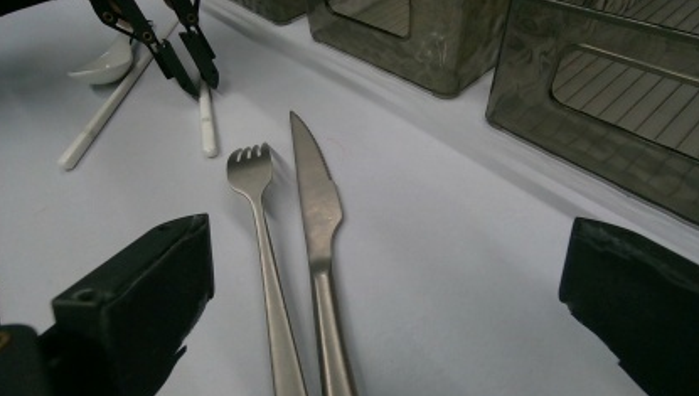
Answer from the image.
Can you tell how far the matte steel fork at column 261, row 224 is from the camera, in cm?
18.2 centimeters
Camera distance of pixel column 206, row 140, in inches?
9.3 inches
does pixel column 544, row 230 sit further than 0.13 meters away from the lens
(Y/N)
Y
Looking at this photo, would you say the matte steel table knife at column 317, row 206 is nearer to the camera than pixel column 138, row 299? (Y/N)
N
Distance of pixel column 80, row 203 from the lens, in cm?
21.5 centimeters
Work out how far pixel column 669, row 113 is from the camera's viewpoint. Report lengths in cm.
21.1 centimeters
